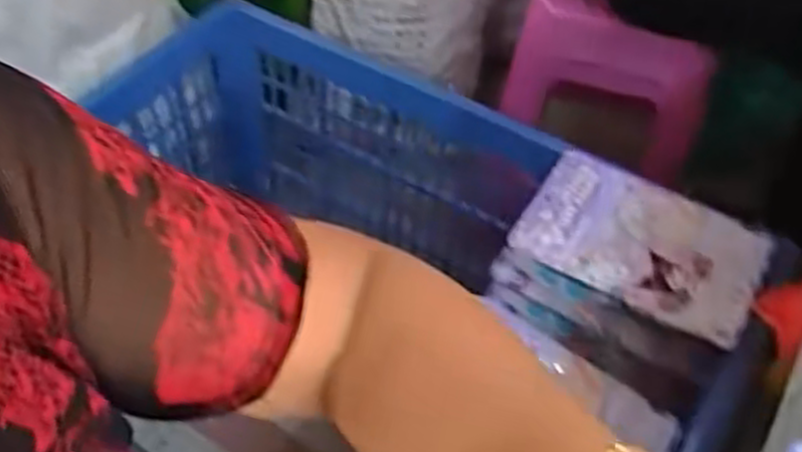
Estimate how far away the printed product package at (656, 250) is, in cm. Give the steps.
Edges: (535, 195), (754, 296)
Actual span ≈ 25.9 cm
Span in the image = √((754 - 535)² + (296 - 195)²) = 241 px
Focal length ≈ 800 px
Distance from the camera = focal length × actual span / span in the image = 800 × 25.9 / 241 = 86.0 cm
